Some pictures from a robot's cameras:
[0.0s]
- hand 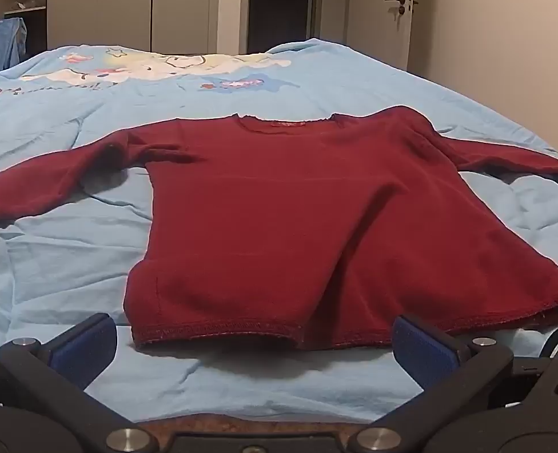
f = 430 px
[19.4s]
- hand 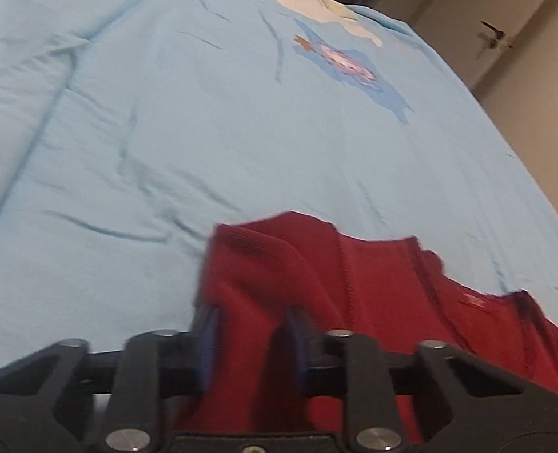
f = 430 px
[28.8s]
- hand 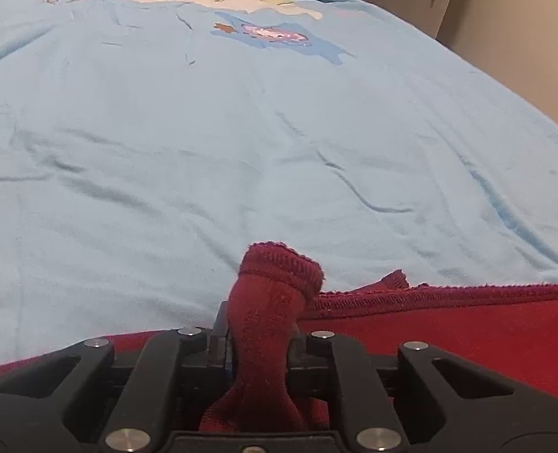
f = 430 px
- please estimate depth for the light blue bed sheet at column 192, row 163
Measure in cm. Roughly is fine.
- 25 cm.
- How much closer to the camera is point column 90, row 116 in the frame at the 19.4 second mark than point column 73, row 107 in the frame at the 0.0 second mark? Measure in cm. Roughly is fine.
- 54 cm.
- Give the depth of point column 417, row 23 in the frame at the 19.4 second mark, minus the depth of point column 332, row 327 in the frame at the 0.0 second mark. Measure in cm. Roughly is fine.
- 225 cm.
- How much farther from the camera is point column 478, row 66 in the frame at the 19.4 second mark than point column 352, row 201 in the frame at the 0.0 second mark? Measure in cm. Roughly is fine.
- 158 cm.
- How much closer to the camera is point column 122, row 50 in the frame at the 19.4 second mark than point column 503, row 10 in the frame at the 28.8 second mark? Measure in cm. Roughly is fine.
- 160 cm.
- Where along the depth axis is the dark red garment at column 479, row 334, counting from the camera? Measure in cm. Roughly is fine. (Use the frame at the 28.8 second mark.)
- 17 cm.
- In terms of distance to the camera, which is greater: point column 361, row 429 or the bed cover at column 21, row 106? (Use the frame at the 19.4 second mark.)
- The bed cover at column 21, row 106.
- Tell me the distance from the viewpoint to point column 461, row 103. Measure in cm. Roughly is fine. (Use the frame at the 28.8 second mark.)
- 61 cm.
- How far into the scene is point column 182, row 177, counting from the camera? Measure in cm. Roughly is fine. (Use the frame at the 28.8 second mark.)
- 24 cm.
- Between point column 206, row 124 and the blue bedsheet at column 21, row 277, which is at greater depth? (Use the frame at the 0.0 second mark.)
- Point column 206, row 124.
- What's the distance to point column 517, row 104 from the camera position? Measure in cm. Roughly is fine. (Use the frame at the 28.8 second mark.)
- 71 cm.
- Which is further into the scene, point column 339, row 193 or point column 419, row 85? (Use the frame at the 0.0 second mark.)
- Point column 419, row 85.
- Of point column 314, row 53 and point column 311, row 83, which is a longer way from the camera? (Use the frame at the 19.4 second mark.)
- Point column 314, row 53.
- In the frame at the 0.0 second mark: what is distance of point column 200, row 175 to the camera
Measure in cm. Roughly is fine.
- 47 cm.
